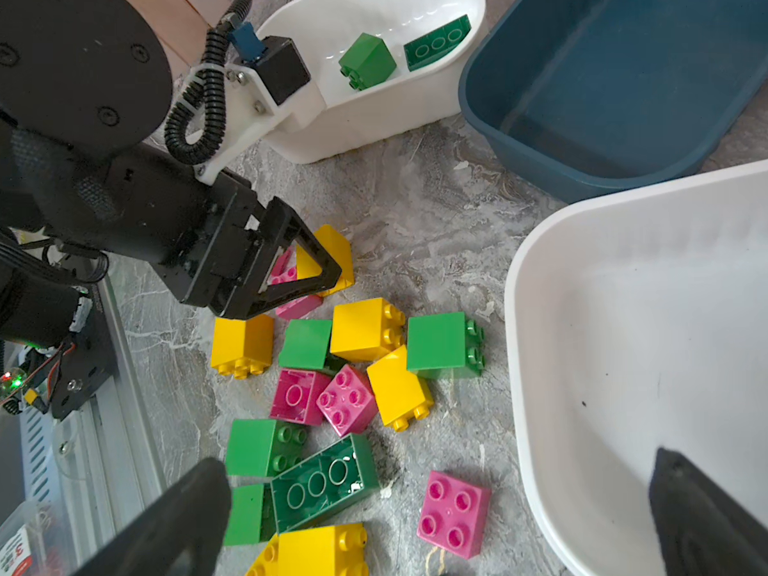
From the camera's angle, does the yellow brick @ (324, 571) head right if it's pushed away from the pink lego @ (452, 516)?
no
Imagine a barrier running down the right edge of the frame. Which would be nearer to it sideways, the yellow brick @ (324, 571) or the green lego @ (443, 336)?
the green lego
